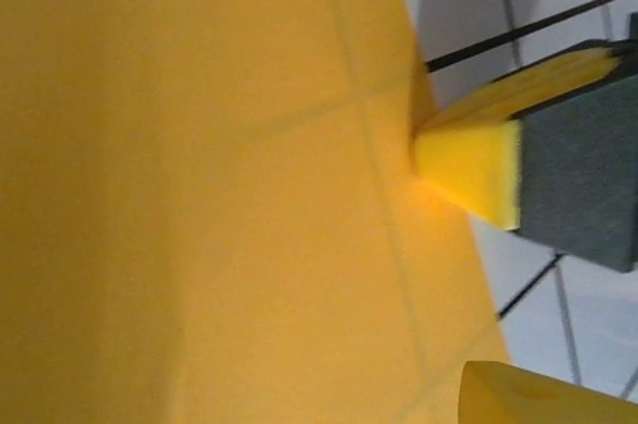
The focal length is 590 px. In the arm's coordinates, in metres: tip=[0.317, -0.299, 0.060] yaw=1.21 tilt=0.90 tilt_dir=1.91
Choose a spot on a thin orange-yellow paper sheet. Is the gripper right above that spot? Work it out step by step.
Thin orange-yellow paper sheet: pixel (153, 282)
Spot straight below the gripper: (153, 339)
Gap right in the image ≈ 0.000 m
Gap up in the image ≈ 0.013 m
Image right, in the arm's axes = (cos(yaw), sin(yaw)) = (cos(1.21), sin(1.21)) = (0.353, 0.936)
Image up, in the arm's axes = (-sin(yaw), cos(yaw)) = (-0.936, 0.353)
Move = gap right × image right + gap up × image up = 0.000 × (0.353, 0.936) + 0.013 × (-0.936, 0.353) = (-0.012, 0.005) m
New position = tip + move = (0.317, -0.299) + (-0.012, 0.005) = (0.305, -0.294) m
Distance to move = √((-0.012)² + 0.005²) = 0.013 m
Lined up (within 0.02 m)? 0.013 < 0.02, so yes
